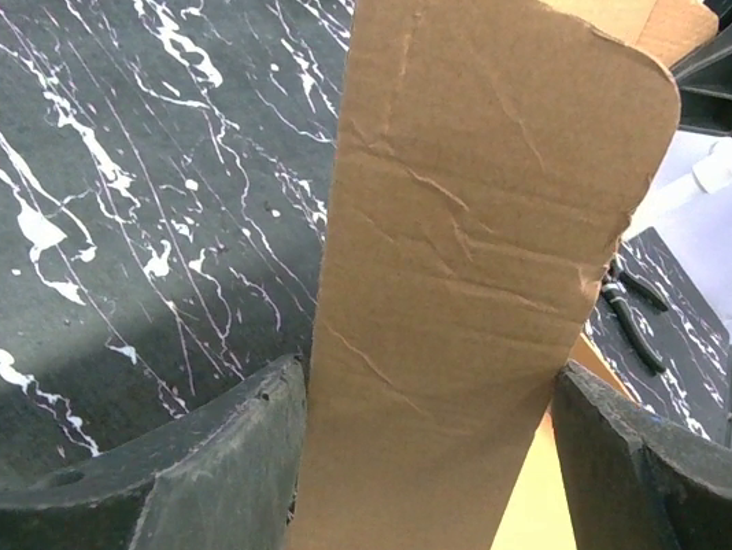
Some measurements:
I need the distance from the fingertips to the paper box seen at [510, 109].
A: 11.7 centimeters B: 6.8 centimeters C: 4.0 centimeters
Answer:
B
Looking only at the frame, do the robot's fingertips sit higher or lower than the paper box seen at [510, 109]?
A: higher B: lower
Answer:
B
